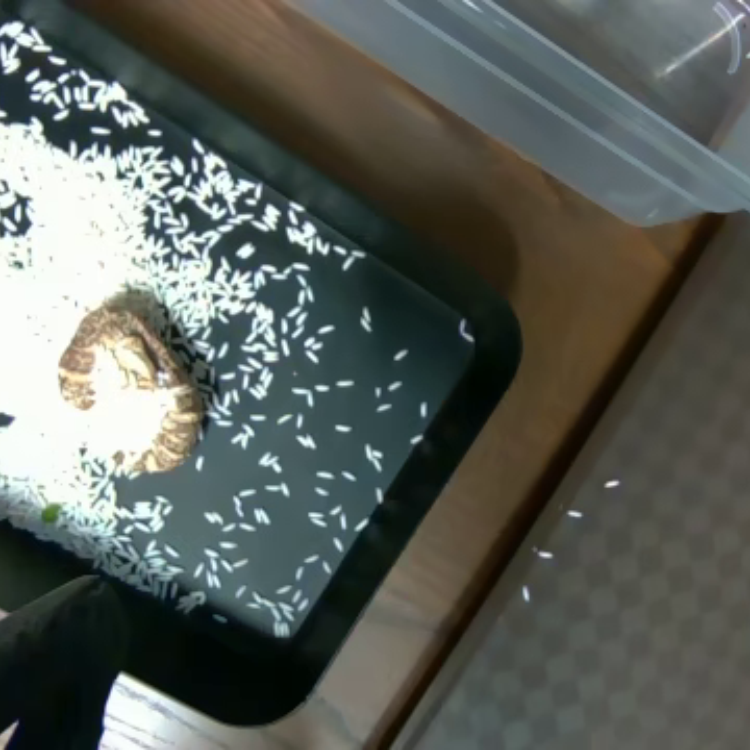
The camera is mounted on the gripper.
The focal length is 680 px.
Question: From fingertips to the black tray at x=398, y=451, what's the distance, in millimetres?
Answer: 191 mm.

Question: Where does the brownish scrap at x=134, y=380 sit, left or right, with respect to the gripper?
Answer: Left.

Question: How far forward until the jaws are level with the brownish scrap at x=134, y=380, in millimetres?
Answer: 149 mm.

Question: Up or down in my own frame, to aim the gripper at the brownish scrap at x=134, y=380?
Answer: Down.

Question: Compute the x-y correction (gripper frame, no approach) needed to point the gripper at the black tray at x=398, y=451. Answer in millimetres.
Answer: 20 mm left, then 81 mm down.

